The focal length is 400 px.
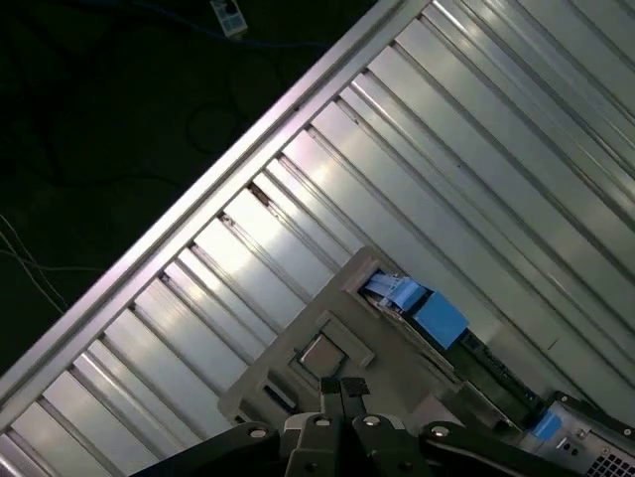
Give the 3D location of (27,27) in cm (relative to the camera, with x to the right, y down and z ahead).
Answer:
(-85.8, -64.2, 116.2)

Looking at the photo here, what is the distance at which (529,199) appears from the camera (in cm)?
39.0

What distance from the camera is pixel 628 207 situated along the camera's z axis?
1.289ft

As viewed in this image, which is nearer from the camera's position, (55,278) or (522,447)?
(522,447)

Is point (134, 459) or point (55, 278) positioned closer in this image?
point (134, 459)

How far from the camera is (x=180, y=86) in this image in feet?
3.957

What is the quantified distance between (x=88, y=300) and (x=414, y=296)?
309mm

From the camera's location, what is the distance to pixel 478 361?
22.4cm

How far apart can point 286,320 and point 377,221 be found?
5.10 inches

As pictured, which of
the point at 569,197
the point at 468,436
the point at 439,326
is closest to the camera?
the point at 468,436

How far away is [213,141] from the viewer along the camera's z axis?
120.3 cm

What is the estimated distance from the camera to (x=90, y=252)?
1.179 metres

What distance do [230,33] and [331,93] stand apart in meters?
1.017

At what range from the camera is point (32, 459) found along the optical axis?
0.364 meters

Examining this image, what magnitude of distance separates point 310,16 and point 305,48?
0.107 m

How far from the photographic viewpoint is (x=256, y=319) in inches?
14.74

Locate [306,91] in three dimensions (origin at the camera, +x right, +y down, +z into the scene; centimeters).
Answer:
(-0.9, -14.7, 38.4)

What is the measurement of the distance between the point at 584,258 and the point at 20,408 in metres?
0.562

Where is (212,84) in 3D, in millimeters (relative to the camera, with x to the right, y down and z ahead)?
(-316, -488, 1212)

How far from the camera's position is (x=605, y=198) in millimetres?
393

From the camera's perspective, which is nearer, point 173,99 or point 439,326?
point 439,326

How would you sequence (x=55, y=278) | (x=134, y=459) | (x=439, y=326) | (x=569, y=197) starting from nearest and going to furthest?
1. (x=439, y=326)
2. (x=134, y=459)
3. (x=569, y=197)
4. (x=55, y=278)

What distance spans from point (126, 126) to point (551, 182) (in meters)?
1.180
